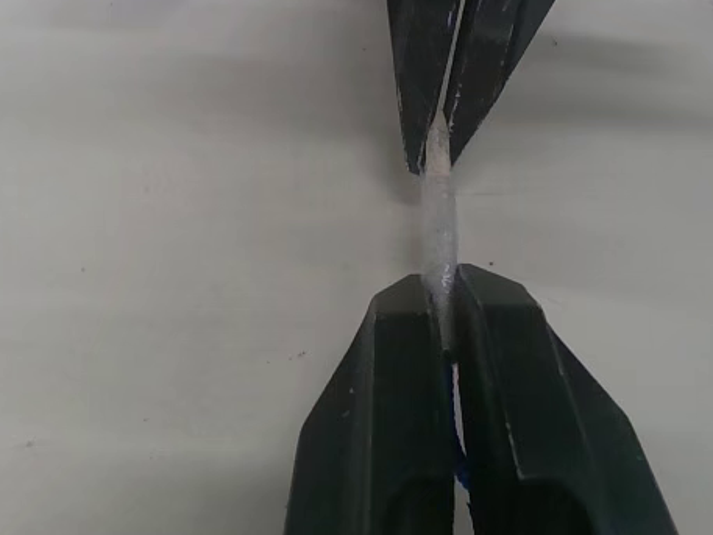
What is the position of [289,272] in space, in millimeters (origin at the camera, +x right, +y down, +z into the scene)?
(-13, 1, 120)

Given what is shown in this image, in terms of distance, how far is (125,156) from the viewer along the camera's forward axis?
135mm

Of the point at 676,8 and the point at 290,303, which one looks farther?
the point at 676,8

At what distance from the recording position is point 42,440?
105mm

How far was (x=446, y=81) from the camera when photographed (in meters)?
0.125

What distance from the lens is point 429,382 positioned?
67mm

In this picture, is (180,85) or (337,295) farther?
(180,85)

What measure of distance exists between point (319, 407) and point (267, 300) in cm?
4.8

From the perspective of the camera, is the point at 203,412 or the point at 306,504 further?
the point at 203,412

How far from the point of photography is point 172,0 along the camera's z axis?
0.163 metres

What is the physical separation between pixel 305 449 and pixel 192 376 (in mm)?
49

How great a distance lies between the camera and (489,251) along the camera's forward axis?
0.401ft

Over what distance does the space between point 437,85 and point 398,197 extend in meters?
0.025

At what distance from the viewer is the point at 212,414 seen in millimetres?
107

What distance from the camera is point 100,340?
0.113 m

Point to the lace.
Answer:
(439, 222)

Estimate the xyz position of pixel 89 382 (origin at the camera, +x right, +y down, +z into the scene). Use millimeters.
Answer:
(-46, 20, 109)

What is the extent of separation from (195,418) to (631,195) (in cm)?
9.9
